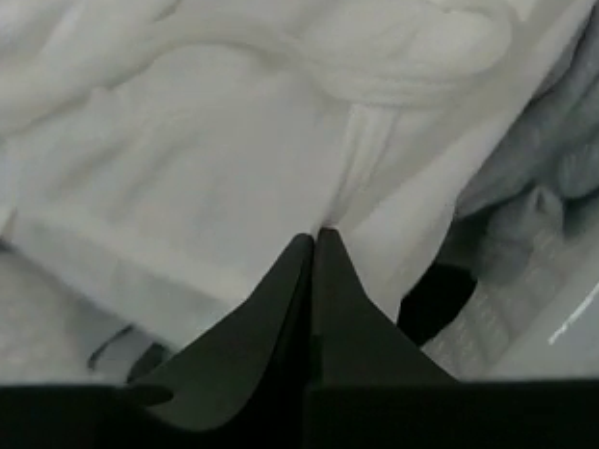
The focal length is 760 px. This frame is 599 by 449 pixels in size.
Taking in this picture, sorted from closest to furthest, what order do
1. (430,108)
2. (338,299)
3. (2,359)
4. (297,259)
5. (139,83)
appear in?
1. (338,299)
2. (297,259)
3. (430,108)
4. (139,83)
5. (2,359)

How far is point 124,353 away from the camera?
0.286 m

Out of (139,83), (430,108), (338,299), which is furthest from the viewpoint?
(139,83)

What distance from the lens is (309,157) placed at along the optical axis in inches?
7.26

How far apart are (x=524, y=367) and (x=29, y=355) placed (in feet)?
0.574

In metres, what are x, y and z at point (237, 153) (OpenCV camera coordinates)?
(-0.015, -0.018, 0.191)

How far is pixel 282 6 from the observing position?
0.183 meters

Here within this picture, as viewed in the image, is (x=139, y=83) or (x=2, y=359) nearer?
(x=139, y=83)

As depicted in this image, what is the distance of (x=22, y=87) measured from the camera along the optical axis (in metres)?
0.202

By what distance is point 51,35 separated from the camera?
7.86 inches

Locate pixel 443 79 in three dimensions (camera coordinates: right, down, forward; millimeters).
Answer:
(33, -33, 171)

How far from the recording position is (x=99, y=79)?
0.198 metres

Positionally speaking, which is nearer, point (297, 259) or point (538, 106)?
point (297, 259)

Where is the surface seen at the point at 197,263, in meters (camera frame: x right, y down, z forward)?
(-0.026, 0.010, 0.198)

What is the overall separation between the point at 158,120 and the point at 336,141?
48mm

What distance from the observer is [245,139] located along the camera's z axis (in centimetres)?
19.0

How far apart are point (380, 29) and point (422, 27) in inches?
0.40

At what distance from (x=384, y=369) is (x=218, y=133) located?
11.9 centimetres

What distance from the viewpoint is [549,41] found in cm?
17.4

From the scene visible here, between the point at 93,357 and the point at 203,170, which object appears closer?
the point at 203,170

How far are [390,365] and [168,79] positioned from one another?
129mm

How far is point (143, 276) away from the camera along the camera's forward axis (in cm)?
20.6
